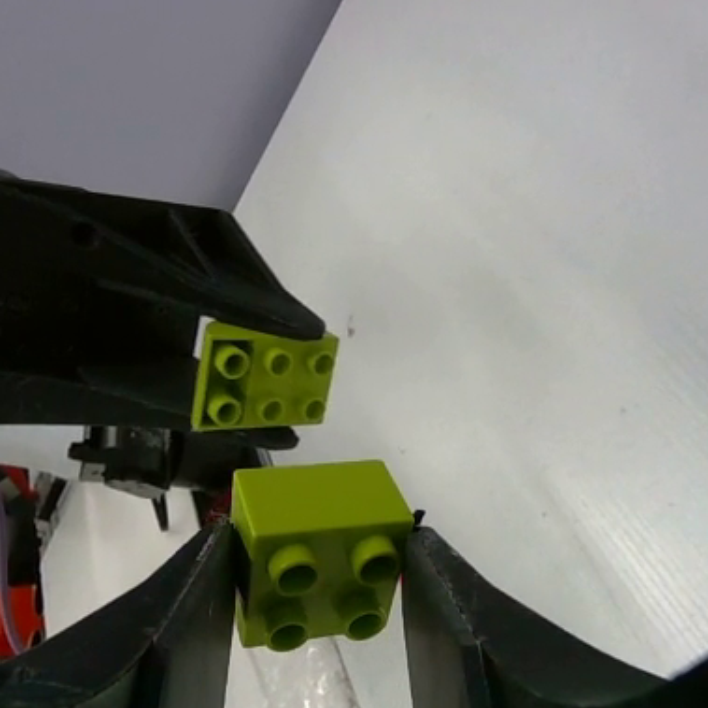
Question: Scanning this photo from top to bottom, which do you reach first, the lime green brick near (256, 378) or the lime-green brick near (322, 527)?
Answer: the lime green brick

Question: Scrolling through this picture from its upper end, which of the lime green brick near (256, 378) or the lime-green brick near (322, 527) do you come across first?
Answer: the lime green brick

